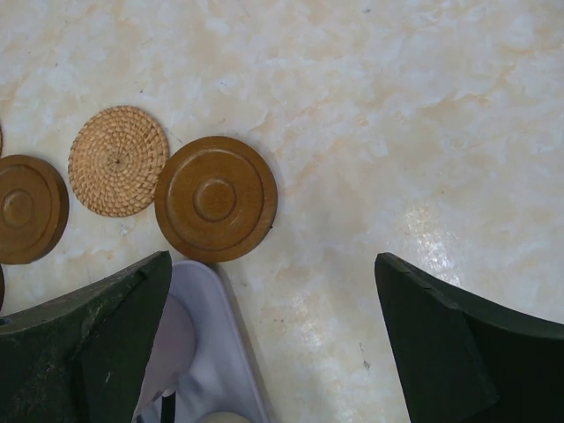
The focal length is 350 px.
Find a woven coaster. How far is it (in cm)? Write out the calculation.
Position in the image: (118, 158)
Edge pixels: (97, 212), (136, 107)
Apparent size = √((136 − 97)² + (212 − 107)²) = 112 px
Real size ≈ 10.6 cm
Depth = focal length × real size / apparent size = 350 × 10.6 / 112 = 33.1 cm
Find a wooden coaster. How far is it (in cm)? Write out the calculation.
Position in the image: (216, 196)
Edge pixels: (216, 137), (216, 262)
Apparent size = 262 − 137 = 125 px
Real size ≈ 10.7 cm
Depth = focal length × real size / apparent size = 350 × 10.7 / 125 = 30.0 cm
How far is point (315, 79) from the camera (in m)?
0.296
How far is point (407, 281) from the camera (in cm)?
11.5
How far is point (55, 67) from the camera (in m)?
0.352
